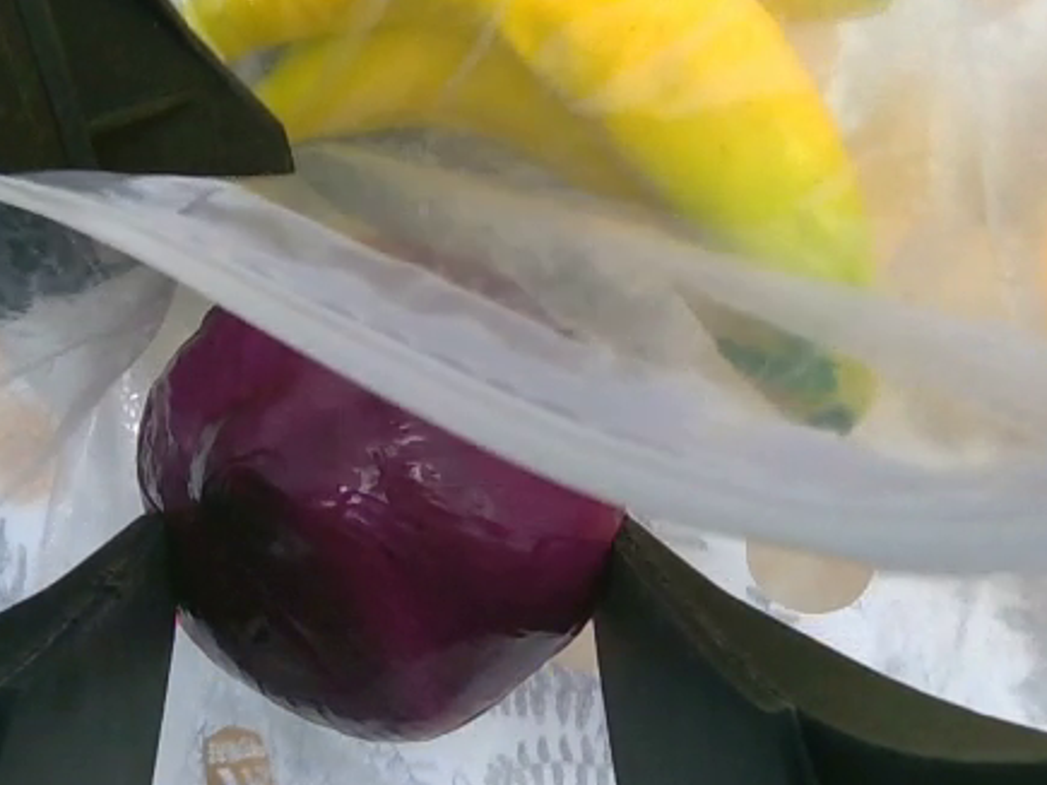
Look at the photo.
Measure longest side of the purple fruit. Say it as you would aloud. Seven centimetres
